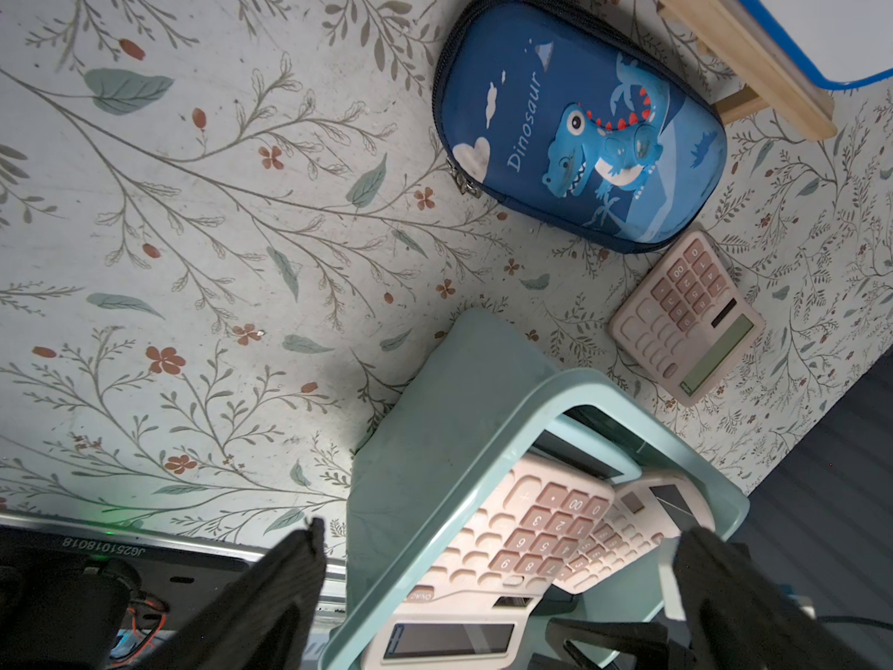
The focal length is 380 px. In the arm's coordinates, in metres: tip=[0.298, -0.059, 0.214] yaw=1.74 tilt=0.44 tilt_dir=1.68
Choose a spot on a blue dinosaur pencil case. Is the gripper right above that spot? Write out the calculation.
Blue dinosaur pencil case: pixel (574, 128)
Spot straight below the gripper: (369, 278)
Gap right in the picture ≈ 0.125 m
Gap up in the picture ≈ 0.083 m
Picture right, in the arm's axes = (cos(yaw), sin(yaw)) = (cos(1.74), sin(1.74)) = (-0.168, 0.986)
Picture up, in the arm's axes = (-sin(yaw), cos(yaw)) = (-0.986, -0.168)
Move = gap right * picture right + gap up * picture up = 0.125 * (-0.168, 0.986) + 0.083 * (-0.986, -0.168) = (-0.103, 0.109) m
Target = tip + move = (0.298, -0.059) + (-0.103, 0.109) = (0.195, 0.050) m
Distance to move = sqrt((-0.103)^2 + 0.109^2) = 0.150 m
Lined up (within 0.02 m)? 0.150 >= 0.02, so no
